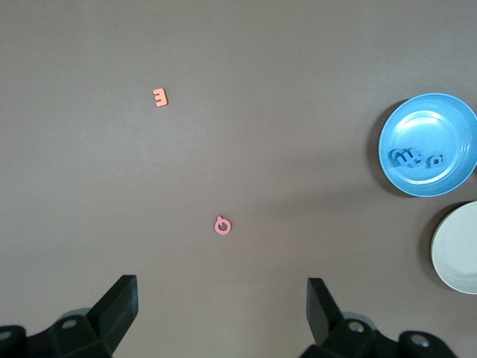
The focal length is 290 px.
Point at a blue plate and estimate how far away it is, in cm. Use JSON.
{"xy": [428, 141], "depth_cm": 56.6}
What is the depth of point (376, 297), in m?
0.620
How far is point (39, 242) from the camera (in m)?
0.603
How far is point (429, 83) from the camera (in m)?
0.556
